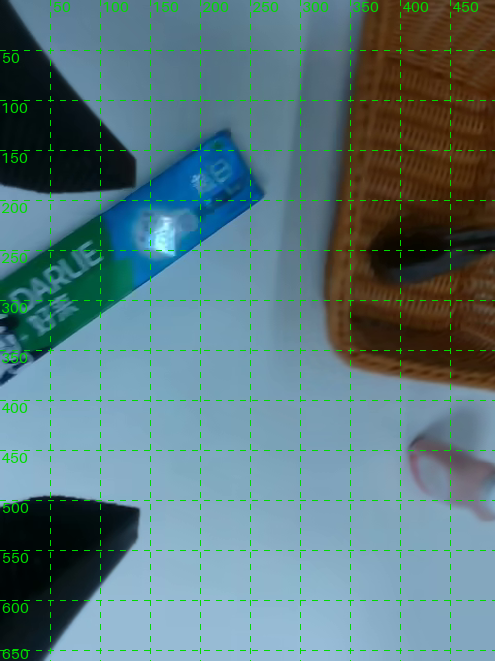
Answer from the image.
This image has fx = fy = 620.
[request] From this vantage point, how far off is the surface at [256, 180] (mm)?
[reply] 504 mm
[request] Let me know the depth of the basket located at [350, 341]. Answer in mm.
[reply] 435 mm
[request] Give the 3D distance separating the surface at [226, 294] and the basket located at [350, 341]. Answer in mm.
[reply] 116 mm
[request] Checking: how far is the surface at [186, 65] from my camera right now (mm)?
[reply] 484 mm
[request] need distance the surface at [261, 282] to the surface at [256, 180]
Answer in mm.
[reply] 82 mm
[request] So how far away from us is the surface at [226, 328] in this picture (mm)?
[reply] 501 mm
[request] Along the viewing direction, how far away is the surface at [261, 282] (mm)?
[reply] 509 mm
